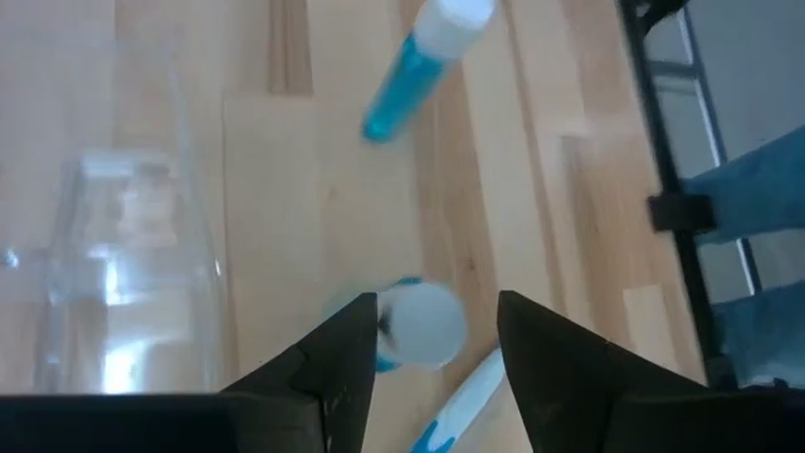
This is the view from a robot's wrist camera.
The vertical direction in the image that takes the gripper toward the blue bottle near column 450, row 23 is up.
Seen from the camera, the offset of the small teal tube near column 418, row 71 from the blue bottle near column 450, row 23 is 0.4 in to the left, 0.3 in down and 0.9 in forward.
